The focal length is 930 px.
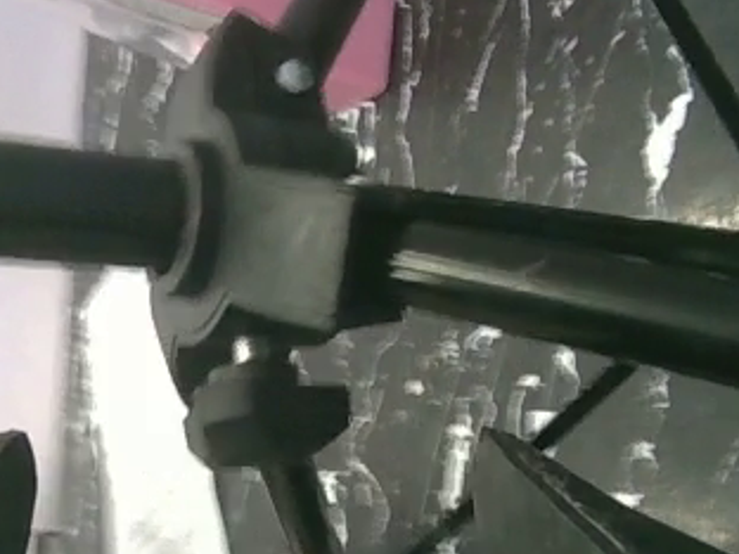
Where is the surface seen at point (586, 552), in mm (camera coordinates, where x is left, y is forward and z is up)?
(-23, 100, -29)

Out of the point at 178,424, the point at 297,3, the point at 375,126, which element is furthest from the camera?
the point at 178,424

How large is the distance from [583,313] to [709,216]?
0.184m

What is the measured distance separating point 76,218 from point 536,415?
244 mm

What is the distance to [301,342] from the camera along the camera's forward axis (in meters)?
0.138

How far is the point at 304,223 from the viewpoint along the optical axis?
0.428 ft

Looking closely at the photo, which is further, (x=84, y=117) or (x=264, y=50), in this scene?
(x=84, y=117)

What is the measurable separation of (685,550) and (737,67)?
0.224m

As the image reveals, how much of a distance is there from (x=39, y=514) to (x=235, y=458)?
0.953 metres

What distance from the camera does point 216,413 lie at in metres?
0.142

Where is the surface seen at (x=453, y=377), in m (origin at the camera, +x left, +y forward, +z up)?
(-0.034, 0.391, -0.042)

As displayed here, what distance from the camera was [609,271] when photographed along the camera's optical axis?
12.5 centimetres

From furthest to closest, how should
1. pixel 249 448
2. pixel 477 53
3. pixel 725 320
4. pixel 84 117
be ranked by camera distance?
pixel 84 117 → pixel 477 53 → pixel 249 448 → pixel 725 320

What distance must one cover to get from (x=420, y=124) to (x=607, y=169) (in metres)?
0.115

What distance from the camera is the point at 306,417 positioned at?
0.469 feet

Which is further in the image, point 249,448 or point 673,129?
point 673,129

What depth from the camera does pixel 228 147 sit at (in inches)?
5.64

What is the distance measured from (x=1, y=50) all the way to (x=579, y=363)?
0.773 meters

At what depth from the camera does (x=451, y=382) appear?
0.392m

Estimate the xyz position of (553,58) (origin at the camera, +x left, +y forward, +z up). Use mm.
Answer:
(-66, 354, 80)

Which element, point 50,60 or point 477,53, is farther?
point 50,60

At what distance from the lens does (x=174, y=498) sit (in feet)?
2.112

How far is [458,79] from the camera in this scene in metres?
0.401
